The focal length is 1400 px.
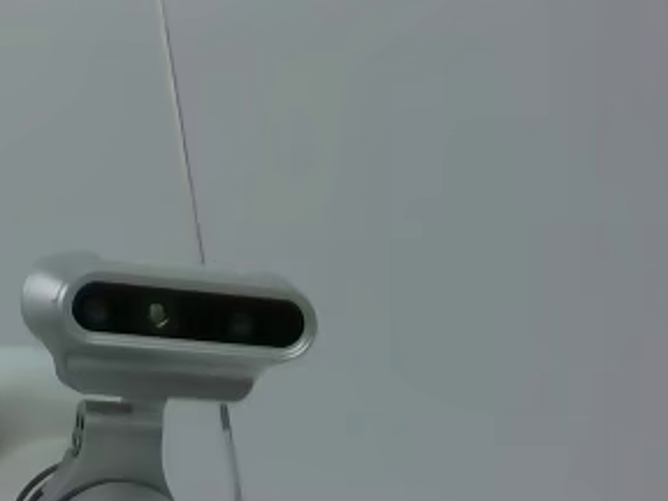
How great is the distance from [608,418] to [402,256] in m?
0.163

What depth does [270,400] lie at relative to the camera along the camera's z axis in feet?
2.817

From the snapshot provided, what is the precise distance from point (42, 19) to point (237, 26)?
0.119 meters

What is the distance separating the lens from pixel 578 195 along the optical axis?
2.943ft

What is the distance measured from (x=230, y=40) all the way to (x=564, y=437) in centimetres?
32.1

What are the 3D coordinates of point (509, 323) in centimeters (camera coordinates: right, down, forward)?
(10.8, 4.5, 88.7)

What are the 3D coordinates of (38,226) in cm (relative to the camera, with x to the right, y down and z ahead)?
(-17.8, -1.4, 83.3)

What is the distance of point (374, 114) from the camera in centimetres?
87.3

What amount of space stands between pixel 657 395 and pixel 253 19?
34.3 centimetres

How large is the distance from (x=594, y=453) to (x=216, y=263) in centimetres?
26.3

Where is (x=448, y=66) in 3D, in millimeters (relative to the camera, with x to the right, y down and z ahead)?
(71, -115, 882)

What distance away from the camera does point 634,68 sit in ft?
2.965

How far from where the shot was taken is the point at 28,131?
83.3 centimetres

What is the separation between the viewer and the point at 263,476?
0.857m

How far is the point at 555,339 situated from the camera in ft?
2.929

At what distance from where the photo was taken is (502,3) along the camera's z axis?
88.8 centimetres

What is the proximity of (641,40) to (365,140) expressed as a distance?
18.8 centimetres

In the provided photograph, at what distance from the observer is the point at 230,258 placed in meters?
0.855
